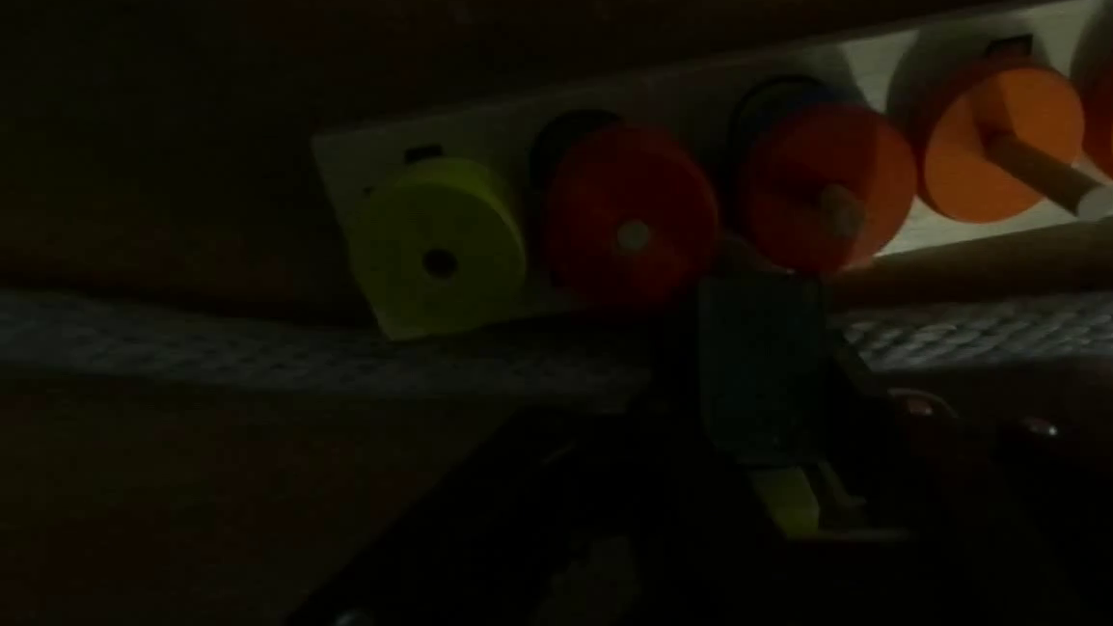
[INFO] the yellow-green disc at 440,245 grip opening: 3.6 centimetres
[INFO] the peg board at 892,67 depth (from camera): 15.5 centimetres
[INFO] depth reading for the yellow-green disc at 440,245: 14.6 centimetres
